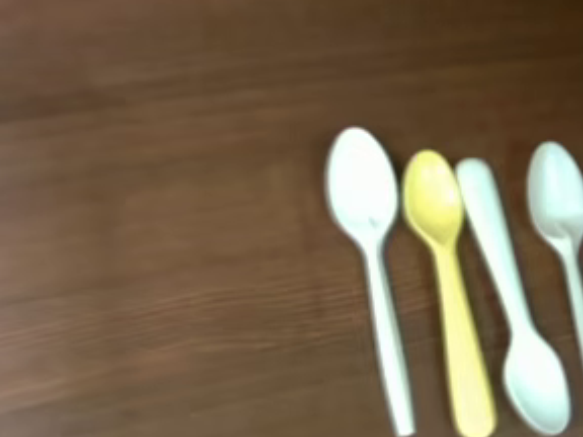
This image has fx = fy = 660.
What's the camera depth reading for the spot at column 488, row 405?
Around 33.0 centimetres.

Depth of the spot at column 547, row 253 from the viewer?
Around 36.4 centimetres.

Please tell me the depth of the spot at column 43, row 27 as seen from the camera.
Around 39.8 centimetres.

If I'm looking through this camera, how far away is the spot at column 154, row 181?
Around 37.2 centimetres.

